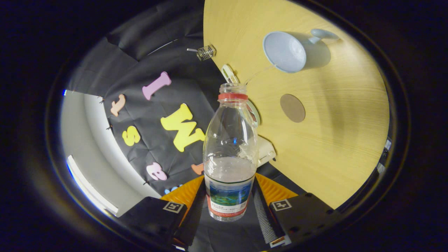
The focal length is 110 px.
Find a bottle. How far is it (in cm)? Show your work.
Position in the image: (231, 149)
Edge pixels: (203, 152), (257, 152)
Apparent size = 257 - 203 = 54 px
True size ≈ 5.3 cm
Distance = focal length * true size / apparent size = 110 * 5.3 / 54 = 10.8 cm
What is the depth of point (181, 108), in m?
0.79
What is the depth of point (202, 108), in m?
0.79
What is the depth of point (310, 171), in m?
0.36
